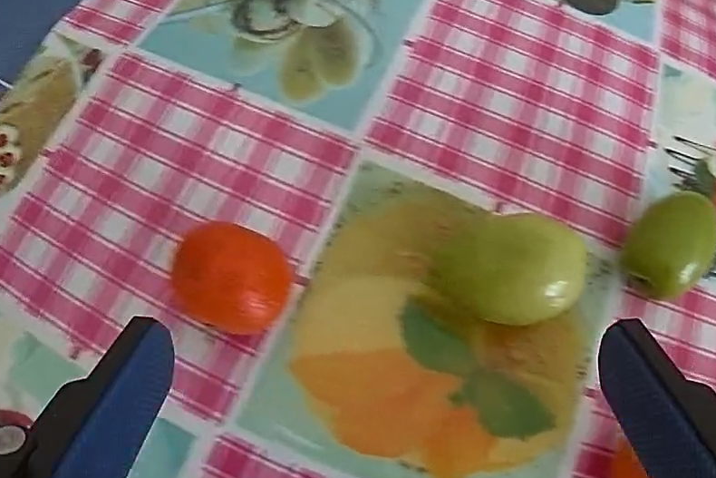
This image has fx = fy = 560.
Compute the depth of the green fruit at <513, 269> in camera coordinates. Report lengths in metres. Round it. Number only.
0.18
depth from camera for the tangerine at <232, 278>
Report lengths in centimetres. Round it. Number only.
17
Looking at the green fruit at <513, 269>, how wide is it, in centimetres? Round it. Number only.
4
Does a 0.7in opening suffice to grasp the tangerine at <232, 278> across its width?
no
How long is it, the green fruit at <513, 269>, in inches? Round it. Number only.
2
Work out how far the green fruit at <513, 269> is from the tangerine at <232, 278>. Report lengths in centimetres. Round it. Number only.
9
